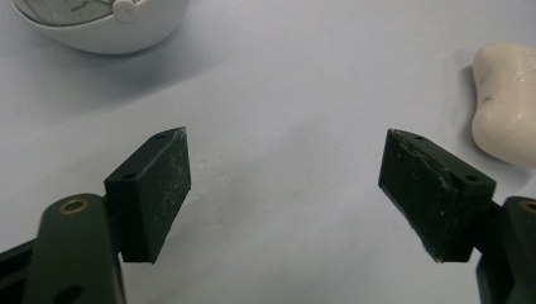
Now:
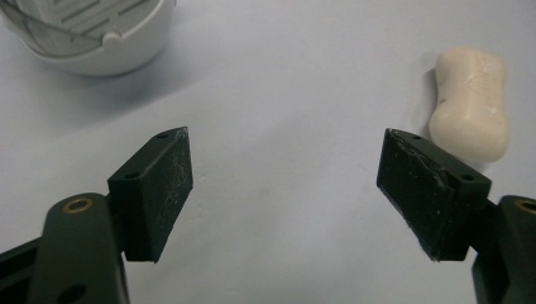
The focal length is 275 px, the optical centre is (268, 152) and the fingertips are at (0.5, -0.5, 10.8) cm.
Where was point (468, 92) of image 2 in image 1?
[519, 89]
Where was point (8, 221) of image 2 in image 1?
out of view
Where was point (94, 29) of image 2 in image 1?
out of view
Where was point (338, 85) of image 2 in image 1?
[369, 79]
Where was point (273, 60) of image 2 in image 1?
[298, 49]
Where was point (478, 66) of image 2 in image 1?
[527, 62]
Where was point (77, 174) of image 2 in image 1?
[76, 169]
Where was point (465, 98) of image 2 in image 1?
[516, 95]
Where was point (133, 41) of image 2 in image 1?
[148, 10]
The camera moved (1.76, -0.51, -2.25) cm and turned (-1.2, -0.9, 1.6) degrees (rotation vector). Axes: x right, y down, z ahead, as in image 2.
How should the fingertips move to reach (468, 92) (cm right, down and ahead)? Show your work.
Match in image 1: (519, 89)
Lens distortion: small
Corrected for the turn = (519, 89) rotated by (1.2, 0.9, -1.6) degrees = (526, 75)
Disparity in x = 526 - 468 = 58 px
Pixels from centre = 526 - 268 = 258 px
Depth = (focal length · move right - pixels from centre · move ahead) / disparity = (275 · 1.76 - 258 · (-2.25)) / 58 = (484 - (-580.5)) / 58 = 1064.5 / 58 = 18.4 cm
Right of the camera ≈ 13.6 cm
Down from the camera ≈ -4.0 cm
From the fingertips = (right, down, depth) - fingertips = (13.6, -4.0, 18.4) - (0.5, -0.5, 10.8) = (13.1, -3.5, 7.6) cm
Between the fingers? no
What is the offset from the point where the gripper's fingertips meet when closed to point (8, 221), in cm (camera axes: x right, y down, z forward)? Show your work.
Match in image 1: out of view, so can't triangulate
Depth by eye ≈ 13.5 cm
Right of the camera = (x - centre x) · depth / focal length = (8 - 268) · 13.5 / 275 = -12.8 cm
Down from the camera = (y - centre y) · depth / focal length = (221 - 152) · 13.5 / 275 = 3.4 cm
From the fingertips = (right, down, depth) - fingertips = (-12.8, 3.4, 13.5) - (0.5, -0.5, 10.8) = (-13.3, 3.9, 2.7) cm
Between the fingers? no
